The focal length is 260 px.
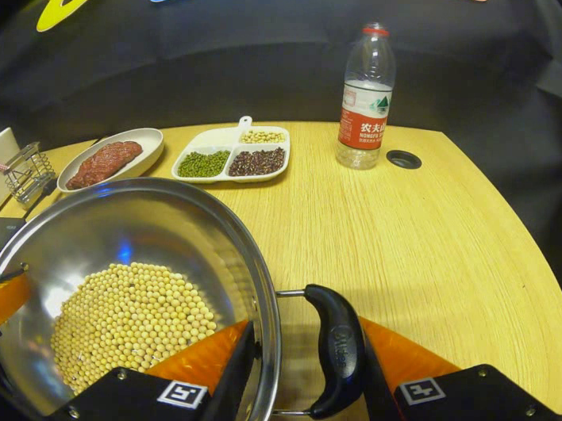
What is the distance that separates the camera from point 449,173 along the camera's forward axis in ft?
1.050

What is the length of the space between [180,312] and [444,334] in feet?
0.688

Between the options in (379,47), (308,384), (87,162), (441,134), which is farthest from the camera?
(441,134)

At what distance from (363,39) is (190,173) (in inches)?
11.43

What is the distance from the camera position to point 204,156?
347mm

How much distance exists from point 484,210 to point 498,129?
1.042 ft

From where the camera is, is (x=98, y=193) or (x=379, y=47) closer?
(x=98, y=193)

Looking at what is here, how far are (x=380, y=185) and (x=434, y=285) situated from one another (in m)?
0.160

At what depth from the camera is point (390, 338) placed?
102 millimetres

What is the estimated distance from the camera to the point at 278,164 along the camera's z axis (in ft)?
1.037

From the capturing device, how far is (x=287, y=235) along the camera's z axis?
244mm

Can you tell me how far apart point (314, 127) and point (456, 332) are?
0.413m

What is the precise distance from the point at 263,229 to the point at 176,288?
10.7 cm

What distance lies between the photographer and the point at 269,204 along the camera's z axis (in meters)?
0.279

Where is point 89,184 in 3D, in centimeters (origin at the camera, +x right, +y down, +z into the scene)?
(-29.3, -4.8, 30.6)

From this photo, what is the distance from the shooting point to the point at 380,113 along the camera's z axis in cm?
27.0

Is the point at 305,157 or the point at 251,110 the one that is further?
the point at 251,110

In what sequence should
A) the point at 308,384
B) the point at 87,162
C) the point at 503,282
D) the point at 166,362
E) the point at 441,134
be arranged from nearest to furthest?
the point at 166,362 → the point at 308,384 → the point at 503,282 → the point at 87,162 → the point at 441,134

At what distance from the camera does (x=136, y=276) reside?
19.8cm

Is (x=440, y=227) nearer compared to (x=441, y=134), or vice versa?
(x=440, y=227)

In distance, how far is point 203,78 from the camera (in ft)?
1.293

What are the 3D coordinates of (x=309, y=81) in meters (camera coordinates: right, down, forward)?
(0.046, -0.259, 0.394)

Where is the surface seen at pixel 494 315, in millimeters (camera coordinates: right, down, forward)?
(191, 106, 149)
